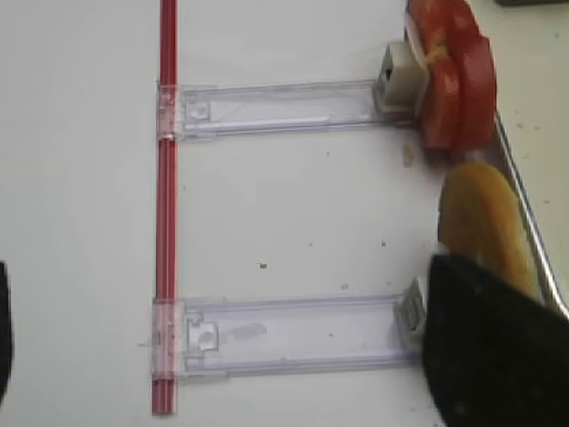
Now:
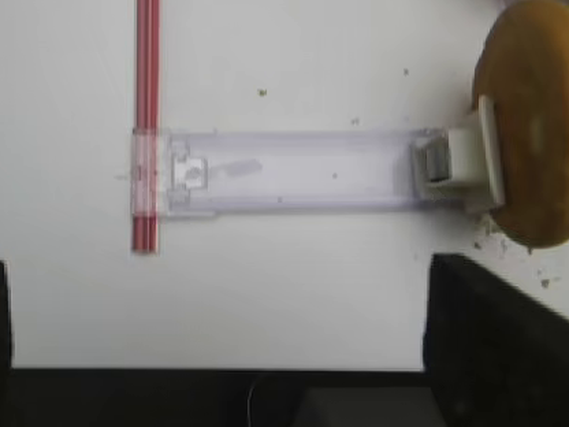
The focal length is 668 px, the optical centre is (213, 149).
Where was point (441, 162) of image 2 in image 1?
[418, 309]
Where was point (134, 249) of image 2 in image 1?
[153, 412]
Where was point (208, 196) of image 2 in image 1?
[220, 357]
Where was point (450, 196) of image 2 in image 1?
hidden
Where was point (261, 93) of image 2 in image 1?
[262, 266]
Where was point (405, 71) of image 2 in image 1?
[382, 244]
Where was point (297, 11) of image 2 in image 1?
[288, 200]
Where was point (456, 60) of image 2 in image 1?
[425, 232]
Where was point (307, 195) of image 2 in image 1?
[307, 352]
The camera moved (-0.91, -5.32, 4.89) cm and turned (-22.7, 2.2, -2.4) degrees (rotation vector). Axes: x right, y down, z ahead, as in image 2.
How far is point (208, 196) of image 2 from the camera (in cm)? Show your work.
Same point in image 1: (220, 357)
Lens distortion: small
With the camera's turn undone = (220, 357) rotated by (22.7, -2.2, 2.4) degrees = (191, 85)
Shift in y = 85 - 196 = -111 px
Pixels from centre = 85 - 149 = -64 px
Depth = (focal length * move down - pixels from centre * move ahead) / shift = (668 * (-5.32) - (-64) * 4.89) / (-111) = (-3553.76 - (-312.96)) / (-111) = -3240.8 / (-111) = 29.2 cm
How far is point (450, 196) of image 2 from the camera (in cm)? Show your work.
Same point in image 1: hidden, so can't triangulate
Depth by eye ≈ 28.2 cm
